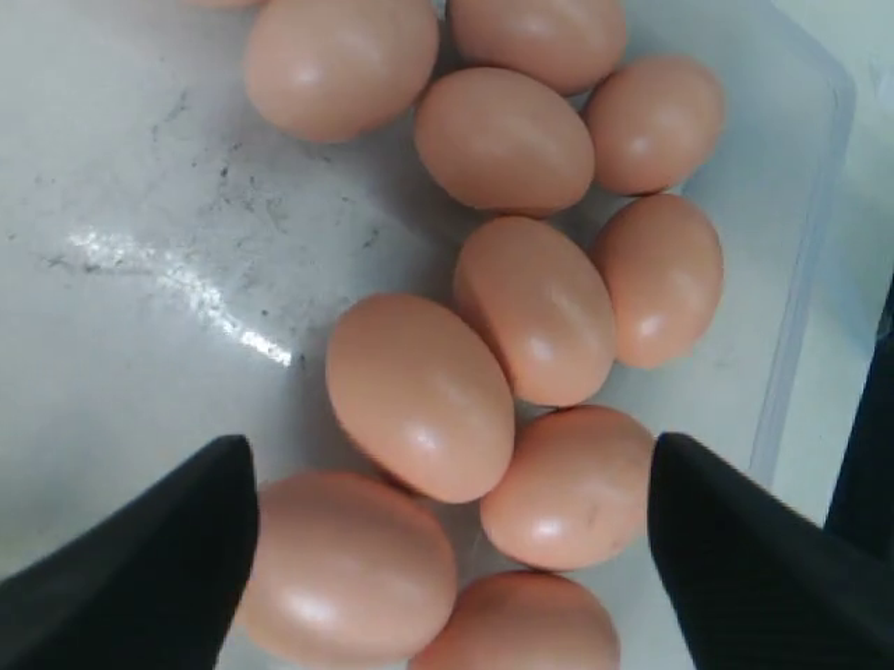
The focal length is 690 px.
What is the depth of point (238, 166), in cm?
19.5
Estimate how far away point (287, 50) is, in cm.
16.9
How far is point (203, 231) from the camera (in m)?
0.19
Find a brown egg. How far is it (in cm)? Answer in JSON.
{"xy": [504, 145], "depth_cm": 19.0}
